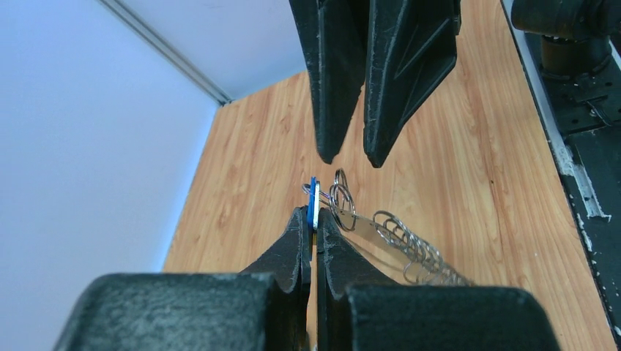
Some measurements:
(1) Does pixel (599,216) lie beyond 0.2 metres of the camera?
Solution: yes
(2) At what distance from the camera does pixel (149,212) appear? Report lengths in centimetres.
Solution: The depth is 69.7 centimetres.
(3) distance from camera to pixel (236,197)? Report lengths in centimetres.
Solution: About 65.3 centimetres.
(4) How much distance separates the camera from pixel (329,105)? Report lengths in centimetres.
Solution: It's roughly 15.1 centimetres from the lens.
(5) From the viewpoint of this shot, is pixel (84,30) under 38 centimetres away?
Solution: no
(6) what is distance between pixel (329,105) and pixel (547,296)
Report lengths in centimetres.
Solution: About 30.6 centimetres.
